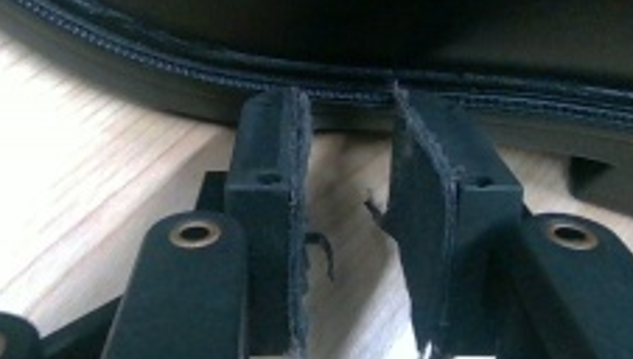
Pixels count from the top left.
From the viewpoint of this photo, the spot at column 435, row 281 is 8cm away.
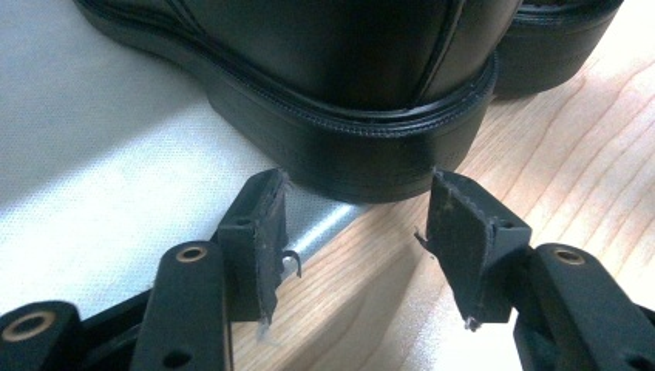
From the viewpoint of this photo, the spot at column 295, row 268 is 12cm away.
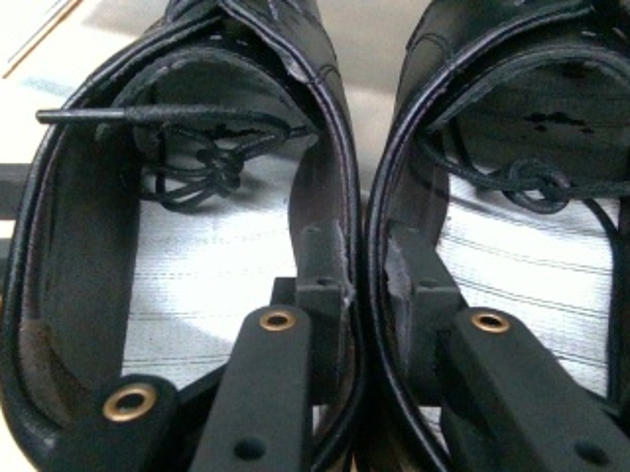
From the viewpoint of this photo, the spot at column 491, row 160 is 21cm away.
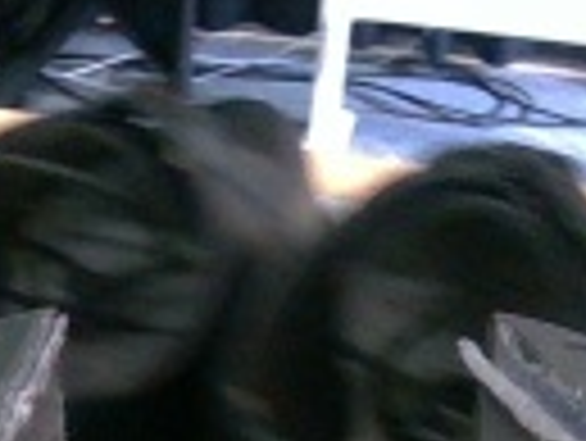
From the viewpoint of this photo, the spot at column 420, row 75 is 212cm away.
